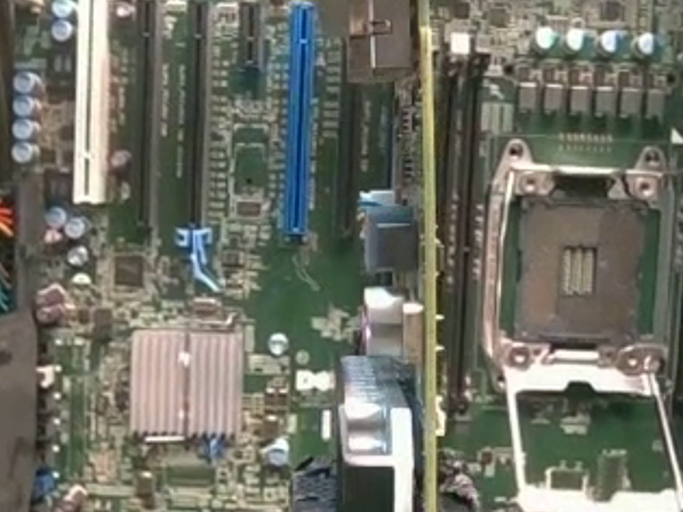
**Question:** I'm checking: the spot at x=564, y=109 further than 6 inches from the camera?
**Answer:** yes

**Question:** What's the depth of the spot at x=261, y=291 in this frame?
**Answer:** It's roughly 349 millimeters from the lens.

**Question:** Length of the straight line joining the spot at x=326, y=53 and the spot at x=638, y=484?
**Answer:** I'd say 222 millimeters.

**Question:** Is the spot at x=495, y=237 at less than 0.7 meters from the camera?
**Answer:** yes

